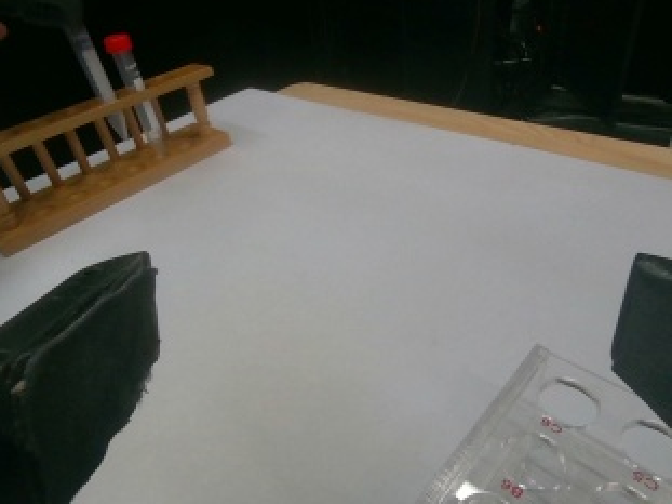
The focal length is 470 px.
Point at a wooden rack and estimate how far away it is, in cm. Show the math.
Pixel: (22, 221)
Edge pixels: (71, 106), (107, 206)
Span in pixels = √((107 − 71)² + (206 − 106)²) = 106 px
Physical span ≈ 9.0 cm
Depth = focal length × physical span ÷ span in pixels = 470 × 9.0 ÷ 106 = 39.9 cm
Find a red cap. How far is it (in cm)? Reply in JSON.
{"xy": [119, 44], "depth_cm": 40.1}
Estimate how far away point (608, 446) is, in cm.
13.2
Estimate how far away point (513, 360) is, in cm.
24.3
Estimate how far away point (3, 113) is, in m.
0.967
